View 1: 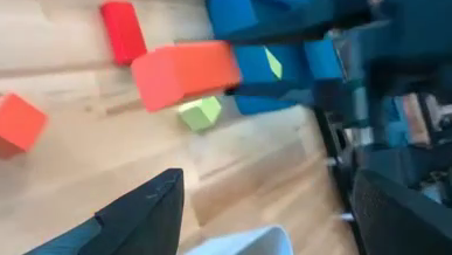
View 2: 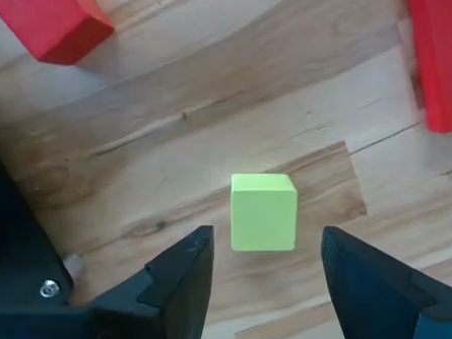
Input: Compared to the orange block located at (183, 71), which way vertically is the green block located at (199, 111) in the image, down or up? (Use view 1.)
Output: down
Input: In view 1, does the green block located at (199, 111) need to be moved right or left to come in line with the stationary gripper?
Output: right
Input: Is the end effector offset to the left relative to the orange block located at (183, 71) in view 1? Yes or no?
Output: no
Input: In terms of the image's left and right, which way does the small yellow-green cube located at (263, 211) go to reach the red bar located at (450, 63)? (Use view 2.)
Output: right
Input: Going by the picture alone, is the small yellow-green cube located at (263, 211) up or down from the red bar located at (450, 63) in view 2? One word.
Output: down
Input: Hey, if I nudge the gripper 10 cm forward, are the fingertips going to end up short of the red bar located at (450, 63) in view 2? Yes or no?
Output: no
